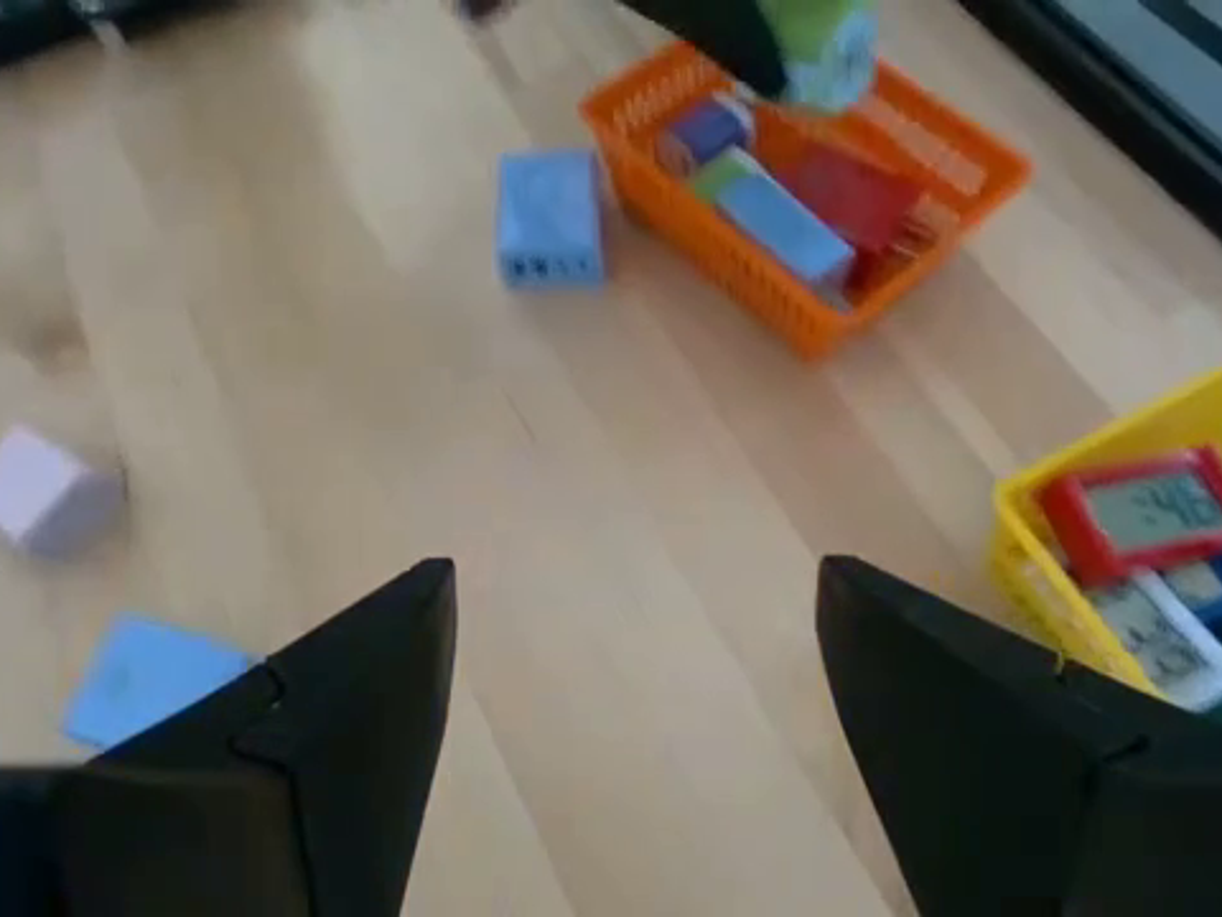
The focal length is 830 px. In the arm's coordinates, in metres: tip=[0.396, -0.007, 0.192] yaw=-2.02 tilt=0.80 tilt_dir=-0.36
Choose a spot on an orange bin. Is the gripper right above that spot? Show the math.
Orange bin: pixel (803, 177)
Where the gripper would land: (648, 752)
Offset right in the image ≈ 0.077 m
Offset up in the image ≈ 0.237 m
Image right, in the arm's axes = (cos(yaw), sin(yaw)) = (cos(-2.02), sin(-2.02)) = (-0.434, -0.901)
Image up, in the arm's axes = (-sin(yaw), cos(yaw)) = (0.901, -0.434)
Move = offset right × image right + offset up × image up = 0.077 × (-0.434, -0.901) + 0.237 × (0.901, -0.434) = (0.180, -0.172) m
Target = tip + move = (0.396, -0.007) + (0.180, -0.172) = (0.576, -0.179) m
Distance to move = √(0.180² + (-0.172)²) = 0.249 m
Lined up (within 0.02 m)? 0.249 ≥ 0.02, so no
